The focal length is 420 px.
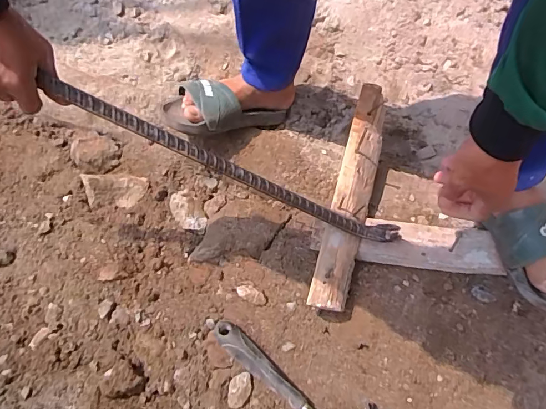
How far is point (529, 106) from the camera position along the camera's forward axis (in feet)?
1.081

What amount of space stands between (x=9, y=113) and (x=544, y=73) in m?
0.906

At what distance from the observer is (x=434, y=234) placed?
625mm

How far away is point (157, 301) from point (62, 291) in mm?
152

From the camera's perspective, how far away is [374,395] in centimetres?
55.7

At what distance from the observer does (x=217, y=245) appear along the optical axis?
26.46 inches

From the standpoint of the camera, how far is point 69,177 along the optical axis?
778mm

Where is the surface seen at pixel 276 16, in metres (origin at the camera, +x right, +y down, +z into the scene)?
(0.004, -0.273, 0.609)

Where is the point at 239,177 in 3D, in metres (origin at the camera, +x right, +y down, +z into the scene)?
(-0.042, -0.034, 0.529)

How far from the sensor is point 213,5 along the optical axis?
0.951m

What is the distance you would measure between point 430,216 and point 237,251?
31.7cm

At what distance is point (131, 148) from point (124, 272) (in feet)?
0.795

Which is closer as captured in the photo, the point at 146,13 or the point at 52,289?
the point at 52,289

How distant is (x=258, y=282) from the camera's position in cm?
64.8

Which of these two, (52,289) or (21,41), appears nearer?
(21,41)

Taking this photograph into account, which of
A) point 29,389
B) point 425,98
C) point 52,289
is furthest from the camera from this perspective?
point 425,98

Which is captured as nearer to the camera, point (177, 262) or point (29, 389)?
point (29, 389)

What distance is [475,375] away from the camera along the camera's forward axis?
560 mm

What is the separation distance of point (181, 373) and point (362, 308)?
26.7cm

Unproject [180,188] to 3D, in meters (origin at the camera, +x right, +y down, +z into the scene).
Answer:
(-0.166, -0.028, 0.756)

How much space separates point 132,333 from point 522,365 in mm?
554

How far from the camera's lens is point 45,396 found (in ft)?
1.834

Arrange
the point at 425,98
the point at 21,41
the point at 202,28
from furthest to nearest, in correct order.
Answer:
1. the point at 202,28
2. the point at 425,98
3. the point at 21,41
